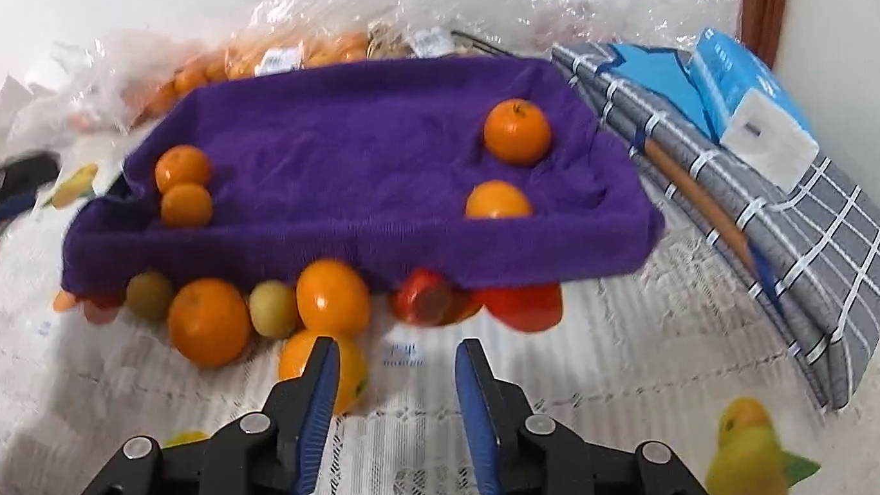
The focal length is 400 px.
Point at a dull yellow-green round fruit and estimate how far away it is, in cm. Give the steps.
Pixel: (273, 303)
Edges: (269, 280), (277, 338)
Apparent size = √((277 − 269)² + (338 − 280)²) = 59 px
True size ≈ 2.6 cm
Distance from the camera = focal length × true size ÷ apparent size = 400 × 2.6 ÷ 59 = 17.6 cm
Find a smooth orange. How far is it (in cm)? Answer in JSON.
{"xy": [208, 320], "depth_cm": 15.3}
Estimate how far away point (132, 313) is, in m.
0.191
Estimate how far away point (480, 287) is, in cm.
18.0
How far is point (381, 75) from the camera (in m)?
0.310
